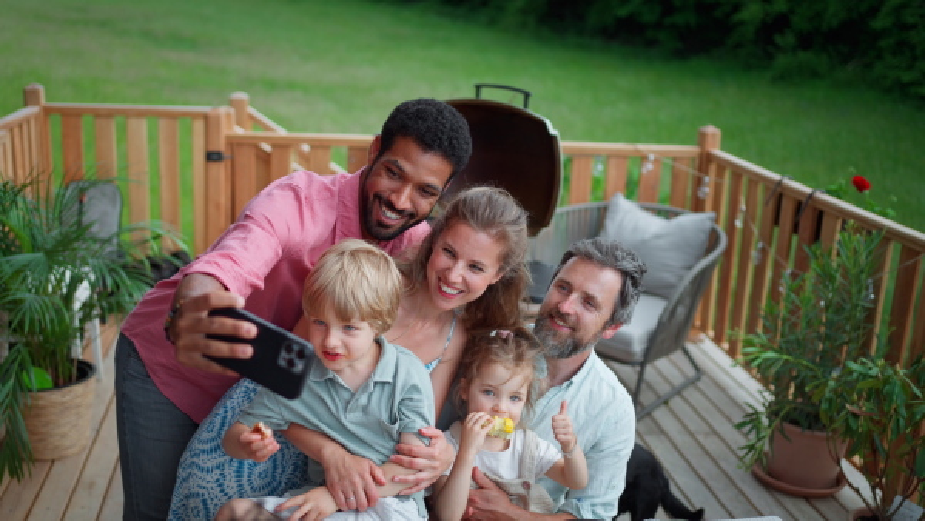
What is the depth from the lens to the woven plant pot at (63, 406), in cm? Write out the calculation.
Edges: (77, 359), (77, 454)
Physical size across the view ≈ 32.6 cm
Size in pixels = 454 - 359 = 95 px
Focal length ≈ 930 px
Depth = focal length * physical size / size in pixels = 930 * 32.6 / 95 = 319.1 cm
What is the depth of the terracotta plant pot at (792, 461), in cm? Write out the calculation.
Edges: (752, 468), (841, 468)
Physical size across the view ≈ 31.3 cm
Size in pixels = 841 - 752 = 89 px
Depth = focal length * physical size / size in pixels = 930 * 31.3 / 89 = 327.1 cm
